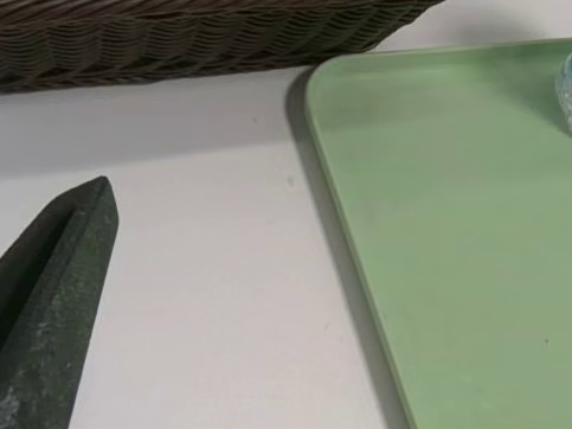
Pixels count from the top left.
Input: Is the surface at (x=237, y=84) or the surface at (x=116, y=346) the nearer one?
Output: the surface at (x=116, y=346)
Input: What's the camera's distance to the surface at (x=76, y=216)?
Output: 11.0 centimetres
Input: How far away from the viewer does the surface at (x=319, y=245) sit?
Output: 38.6 centimetres
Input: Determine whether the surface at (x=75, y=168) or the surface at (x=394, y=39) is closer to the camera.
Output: the surface at (x=75, y=168)
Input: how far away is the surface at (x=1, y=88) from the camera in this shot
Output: 38.7 centimetres
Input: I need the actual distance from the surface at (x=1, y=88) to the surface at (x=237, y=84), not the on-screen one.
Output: 12.1 centimetres
